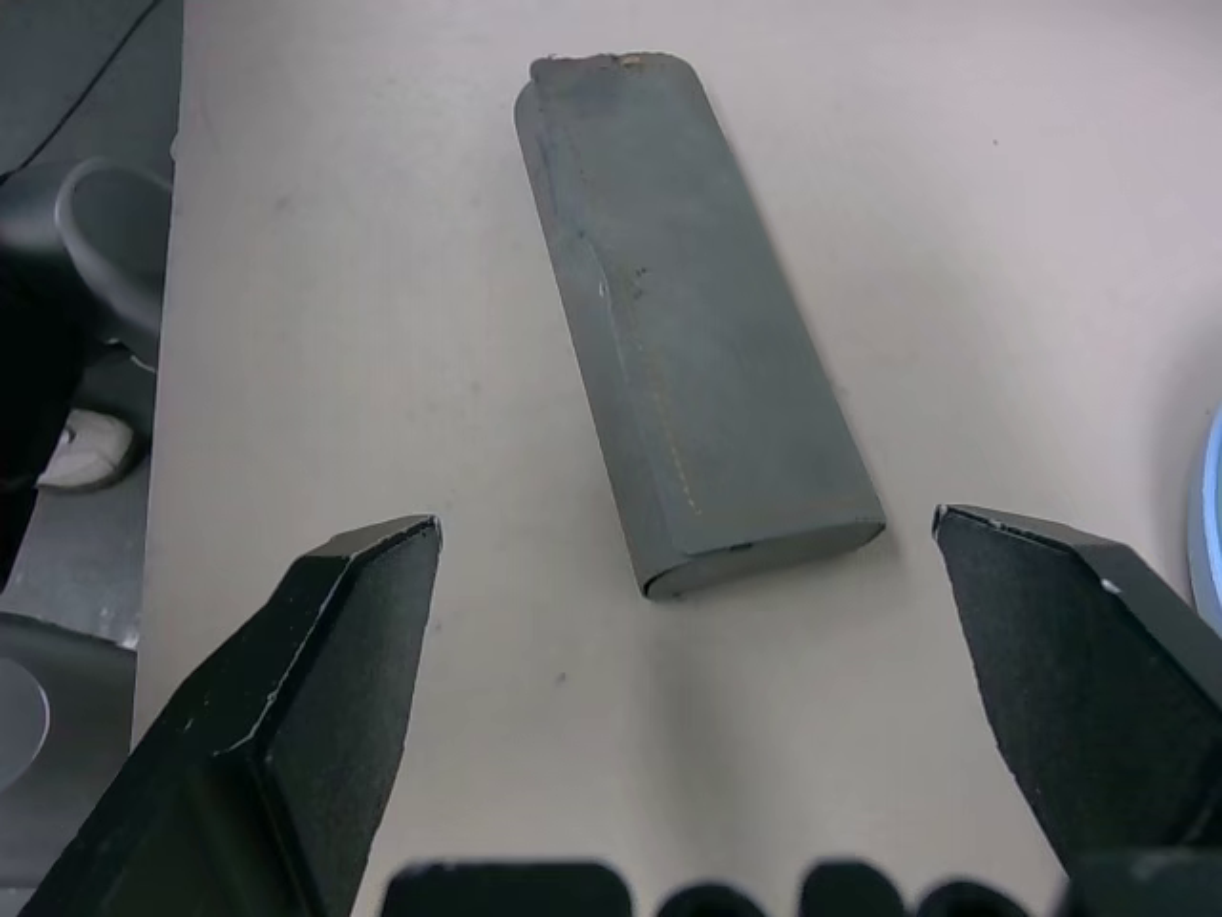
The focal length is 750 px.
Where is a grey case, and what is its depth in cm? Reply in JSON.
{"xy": [736, 469], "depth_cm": 16.4}
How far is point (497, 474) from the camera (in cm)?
18.2
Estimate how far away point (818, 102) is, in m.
0.248
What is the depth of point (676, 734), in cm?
15.8
